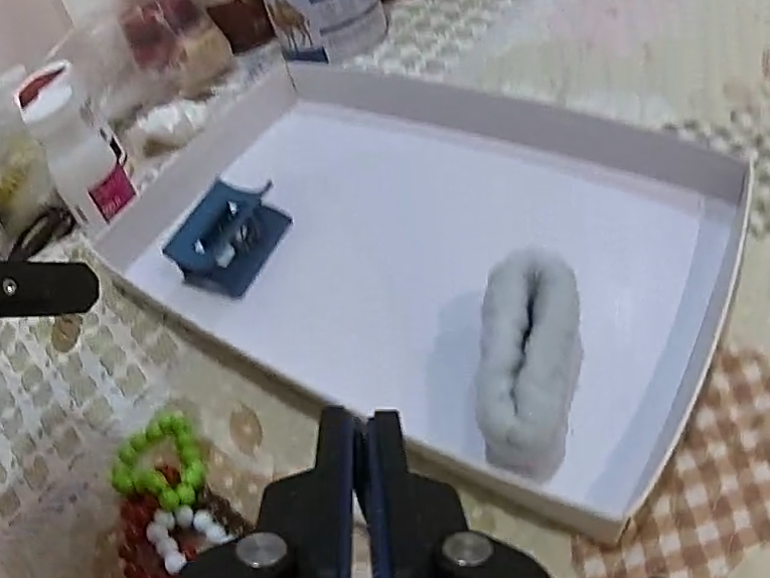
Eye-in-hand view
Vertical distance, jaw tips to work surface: 13 centimetres
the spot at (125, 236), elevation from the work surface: 2 centimetres
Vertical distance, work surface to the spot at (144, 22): 8 centimetres
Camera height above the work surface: 25 centimetres
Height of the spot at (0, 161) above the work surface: 6 centimetres
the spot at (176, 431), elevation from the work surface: 0 centimetres
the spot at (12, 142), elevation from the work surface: 6 centimetres
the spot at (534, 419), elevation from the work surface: 4 centimetres
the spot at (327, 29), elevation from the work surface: 3 centimetres
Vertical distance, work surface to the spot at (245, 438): 0 centimetres
